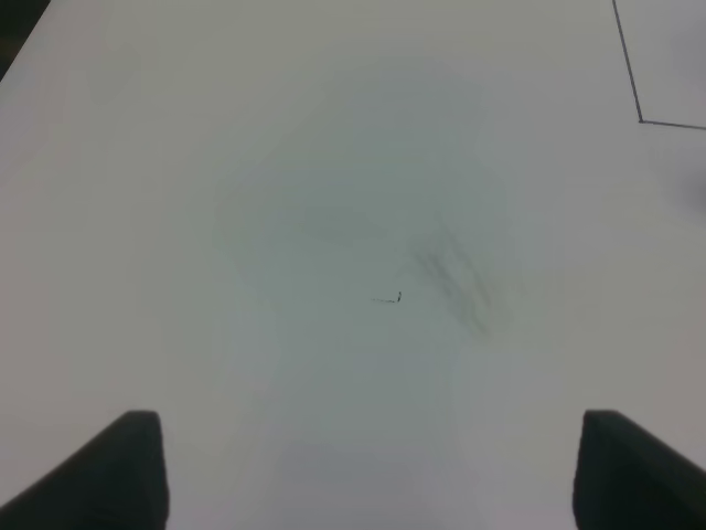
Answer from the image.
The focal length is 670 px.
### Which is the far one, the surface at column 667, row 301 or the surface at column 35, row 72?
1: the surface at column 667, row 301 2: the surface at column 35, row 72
2

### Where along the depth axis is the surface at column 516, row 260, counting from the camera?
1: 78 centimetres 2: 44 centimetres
2

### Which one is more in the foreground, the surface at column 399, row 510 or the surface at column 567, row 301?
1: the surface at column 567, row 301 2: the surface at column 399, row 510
2

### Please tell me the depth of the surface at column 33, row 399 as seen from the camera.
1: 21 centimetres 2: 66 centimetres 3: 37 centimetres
3

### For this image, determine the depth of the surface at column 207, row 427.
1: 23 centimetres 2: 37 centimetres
2

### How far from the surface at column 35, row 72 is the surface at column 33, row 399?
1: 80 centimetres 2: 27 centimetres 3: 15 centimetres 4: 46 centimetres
2

